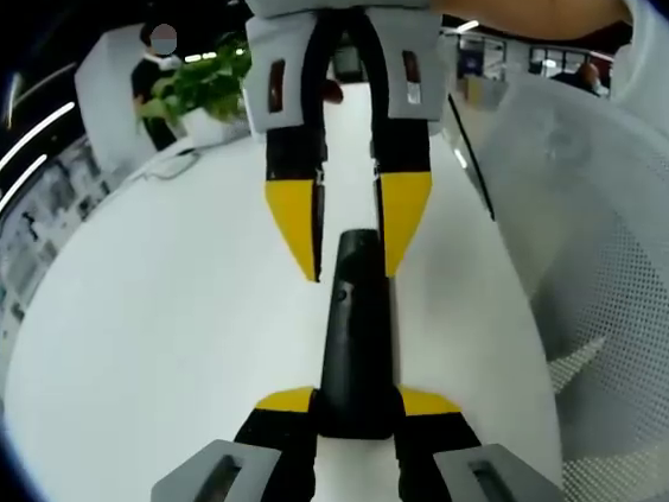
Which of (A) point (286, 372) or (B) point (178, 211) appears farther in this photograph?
(B) point (178, 211)

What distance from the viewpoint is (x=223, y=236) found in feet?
0.838

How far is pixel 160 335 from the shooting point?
6.69 inches

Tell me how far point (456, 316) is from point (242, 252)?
19.1cm

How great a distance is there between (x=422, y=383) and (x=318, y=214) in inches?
4.14

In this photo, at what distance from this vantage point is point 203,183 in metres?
0.402

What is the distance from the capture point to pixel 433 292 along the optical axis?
6.33 inches

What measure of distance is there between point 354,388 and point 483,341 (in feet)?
0.273

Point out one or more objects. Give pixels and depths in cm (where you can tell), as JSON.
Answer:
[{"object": "white table", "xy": [144, 348]}, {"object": "black remote", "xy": [355, 324], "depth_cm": 14.2}, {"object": "white mesh chair", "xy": [607, 312]}]

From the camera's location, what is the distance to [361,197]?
10.38 inches

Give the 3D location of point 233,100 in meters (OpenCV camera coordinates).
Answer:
(-0.266, -0.382, 0.520)

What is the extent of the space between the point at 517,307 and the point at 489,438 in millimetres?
92

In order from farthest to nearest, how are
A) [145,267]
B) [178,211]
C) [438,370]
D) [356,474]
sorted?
[178,211], [145,267], [438,370], [356,474]

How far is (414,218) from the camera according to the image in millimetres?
107

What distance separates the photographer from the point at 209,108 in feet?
1.708

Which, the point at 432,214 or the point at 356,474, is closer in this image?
the point at 356,474

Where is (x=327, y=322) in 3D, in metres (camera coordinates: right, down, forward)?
(-0.004, 0.045, 0.154)

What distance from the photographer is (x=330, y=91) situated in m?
0.124
